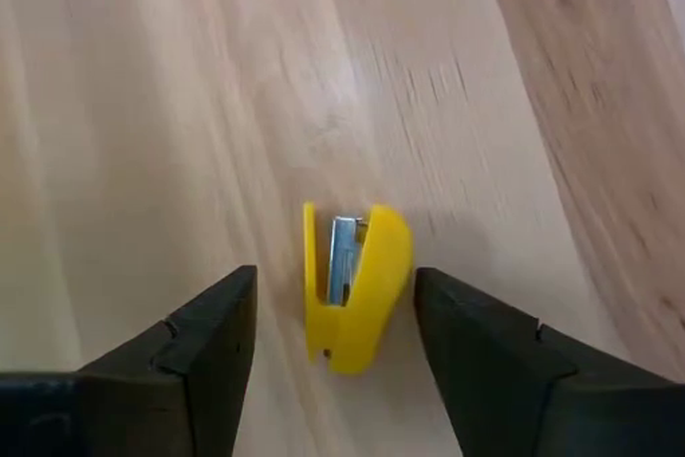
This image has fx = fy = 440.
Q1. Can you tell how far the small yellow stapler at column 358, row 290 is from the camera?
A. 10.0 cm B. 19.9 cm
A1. A

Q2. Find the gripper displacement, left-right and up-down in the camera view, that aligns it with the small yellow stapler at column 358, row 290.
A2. 0.3 cm to the right, then 0.6 cm up.

